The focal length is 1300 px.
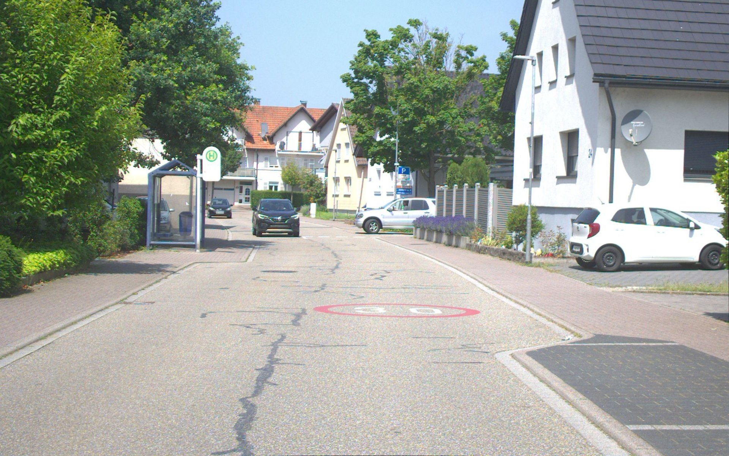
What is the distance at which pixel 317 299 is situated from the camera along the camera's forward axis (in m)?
20.3

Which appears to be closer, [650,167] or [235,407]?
[235,407]

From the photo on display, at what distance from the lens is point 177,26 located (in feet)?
125

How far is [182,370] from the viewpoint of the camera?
11.8 m

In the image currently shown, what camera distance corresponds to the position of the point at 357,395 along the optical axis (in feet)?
34.1

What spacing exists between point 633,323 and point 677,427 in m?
8.24

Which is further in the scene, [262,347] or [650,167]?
[650,167]

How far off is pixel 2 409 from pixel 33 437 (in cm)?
118

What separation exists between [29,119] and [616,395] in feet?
49.0

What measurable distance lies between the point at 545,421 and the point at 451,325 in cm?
730

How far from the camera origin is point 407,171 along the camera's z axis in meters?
66.3

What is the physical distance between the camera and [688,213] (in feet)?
93.6

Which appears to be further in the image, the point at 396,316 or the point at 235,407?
the point at 396,316

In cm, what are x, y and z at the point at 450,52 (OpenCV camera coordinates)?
(459, -876, 6727)

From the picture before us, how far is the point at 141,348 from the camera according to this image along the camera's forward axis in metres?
13.6

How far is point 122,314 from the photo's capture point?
17.8m

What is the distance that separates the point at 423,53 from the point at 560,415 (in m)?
57.3

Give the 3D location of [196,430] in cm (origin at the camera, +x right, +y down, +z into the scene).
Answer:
(-112, 140, 882)

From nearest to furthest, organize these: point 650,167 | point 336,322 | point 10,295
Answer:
point 336,322 → point 10,295 → point 650,167

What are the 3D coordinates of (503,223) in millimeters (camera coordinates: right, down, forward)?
(4444, -8, 40817)

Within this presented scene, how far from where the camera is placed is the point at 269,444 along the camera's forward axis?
27.2 ft

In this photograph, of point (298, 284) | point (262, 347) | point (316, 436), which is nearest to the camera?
point (316, 436)

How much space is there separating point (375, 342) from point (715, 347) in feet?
12.1
